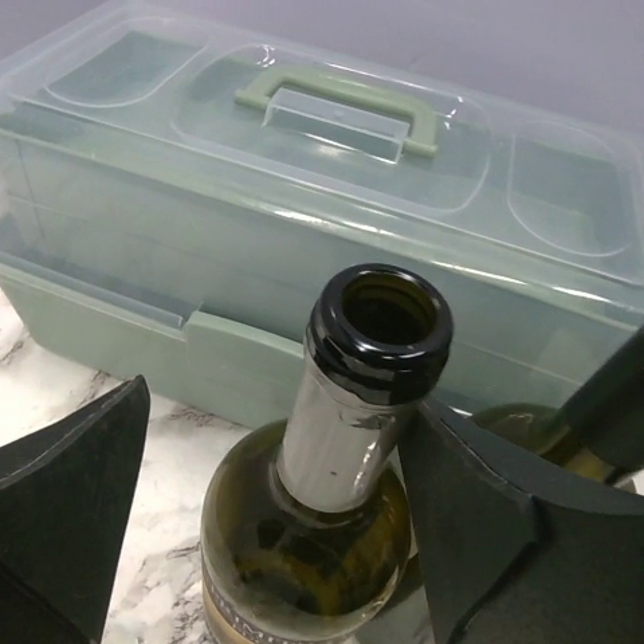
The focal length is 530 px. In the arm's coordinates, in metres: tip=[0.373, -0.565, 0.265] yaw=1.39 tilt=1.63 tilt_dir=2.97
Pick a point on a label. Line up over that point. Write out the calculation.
Label: pixel (234, 624)
Spot straight below the gripper: (262, 446)
Offset right in the image ~ -0.003 m
Offset up in the image ~ -0.038 m
Image right, in the arm's axes = (cos(yaw), sin(yaw)) = (cos(1.39), sin(1.39)) = (0.180, 0.984)
Image up, in the arm's axes = (-sin(yaw), cos(yaw)) = (-0.984, 0.180)
Move = offset right * image right + offset up * image up = -0.003 * (0.180, 0.984) + (-0.038) * (-0.984, 0.180) = (0.037, -0.010) m
Target = tip + move = (0.373, -0.565) + (0.037, -0.010) = (0.410, -0.575) m
Length of the move = sqrt(0.037**2 + (-0.010)**2) = 0.038 m
Already lined up (within 0.02 m)? 0.038 >= 0.02, so no
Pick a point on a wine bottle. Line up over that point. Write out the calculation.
Wine bottle: pixel (306, 526)
Spot straight below the gripper: (262, 446)
Offset right in the image ~ 0.014 m
Offset up in the image ~ -0.027 m
Image right, in the arm's axes = (cos(yaw), sin(yaw)) = (cos(1.39), sin(1.39)) = (0.180, 0.984)
Image up, in the arm's axes = (-sin(yaw), cos(yaw)) = (-0.984, 0.180)
Move = offset right * image right + offset up * image up = 0.014 * (0.180, 0.984) + (-0.027) * (-0.984, 0.180) = (0.029, 0.009) m
Target = tip + move = (0.373, -0.565) + (0.029, 0.009) = (0.402, -0.556) m
Length of the move = sqrt(0.029**2 + 0.009**2) = 0.030 m
Already lined up (within 0.02 m)? 0.030 >= 0.02, so no
